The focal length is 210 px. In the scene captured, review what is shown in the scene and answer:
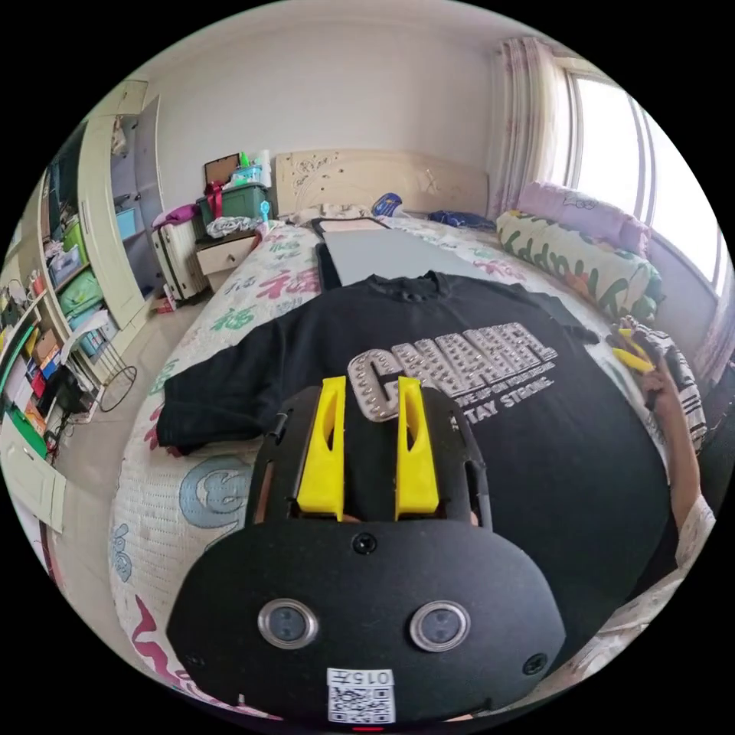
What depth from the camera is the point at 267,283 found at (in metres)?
0.61

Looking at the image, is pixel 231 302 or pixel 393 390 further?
pixel 231 302

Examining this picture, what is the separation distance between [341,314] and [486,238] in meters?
1.67

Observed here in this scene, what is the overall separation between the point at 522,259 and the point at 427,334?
1.25m

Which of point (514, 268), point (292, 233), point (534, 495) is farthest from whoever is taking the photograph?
point (292, 233)

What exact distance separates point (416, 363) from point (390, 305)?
17.9 cm

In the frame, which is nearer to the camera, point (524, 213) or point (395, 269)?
point (395, 269)

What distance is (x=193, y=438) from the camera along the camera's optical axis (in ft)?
0.66

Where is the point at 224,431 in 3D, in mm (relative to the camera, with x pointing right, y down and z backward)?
(-170, 65, -207)

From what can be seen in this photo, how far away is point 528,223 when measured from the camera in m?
0.94

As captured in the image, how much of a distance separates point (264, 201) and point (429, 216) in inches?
61.21

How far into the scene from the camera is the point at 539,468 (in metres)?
0.21

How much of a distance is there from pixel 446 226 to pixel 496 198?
3.305 feet

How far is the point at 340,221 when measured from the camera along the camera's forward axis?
4.612ft

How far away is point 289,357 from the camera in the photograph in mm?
336

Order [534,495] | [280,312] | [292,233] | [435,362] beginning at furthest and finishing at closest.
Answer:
1. [292,233]
2. [280,312]
3. [435,362]
4. [534,495]

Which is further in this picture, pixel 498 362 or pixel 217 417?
pixel 498 362

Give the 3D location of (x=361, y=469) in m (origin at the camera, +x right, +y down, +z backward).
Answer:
(-0.012, 0.105, -0.225)

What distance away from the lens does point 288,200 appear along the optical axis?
5.087 feet

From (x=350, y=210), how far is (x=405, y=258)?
52.81 inches

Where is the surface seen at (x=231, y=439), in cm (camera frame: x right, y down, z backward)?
(-16.2, 7.5, -20.9)

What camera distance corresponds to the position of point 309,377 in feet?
1.03

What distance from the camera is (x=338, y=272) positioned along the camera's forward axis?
0.60 meters
